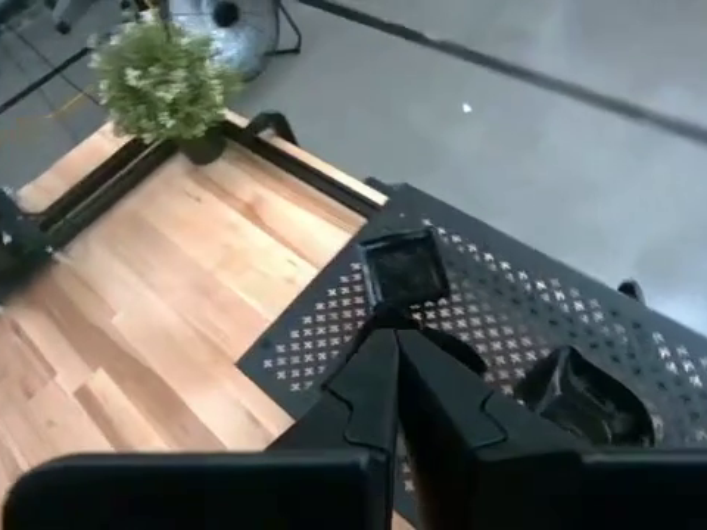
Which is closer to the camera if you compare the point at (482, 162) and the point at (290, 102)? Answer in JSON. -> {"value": "point at (482, 162)"}
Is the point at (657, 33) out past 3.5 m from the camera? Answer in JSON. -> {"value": false}
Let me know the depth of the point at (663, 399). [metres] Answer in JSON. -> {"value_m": 0.32}
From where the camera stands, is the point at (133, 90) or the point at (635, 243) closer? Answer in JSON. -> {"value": "point at (133, 90)"}
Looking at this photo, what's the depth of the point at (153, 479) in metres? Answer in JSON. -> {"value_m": 0.04}
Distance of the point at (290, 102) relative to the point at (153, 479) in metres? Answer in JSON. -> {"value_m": 2.22}
